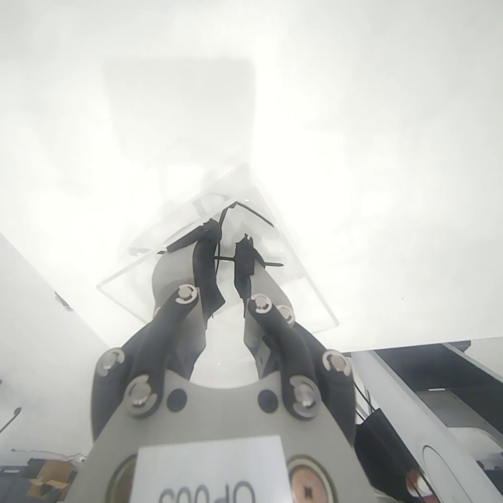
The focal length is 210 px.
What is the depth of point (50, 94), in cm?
9.9
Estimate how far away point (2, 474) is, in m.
3.184
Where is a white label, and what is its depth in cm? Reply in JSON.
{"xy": [239, 470], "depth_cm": 5.0}
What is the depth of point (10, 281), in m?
1.120
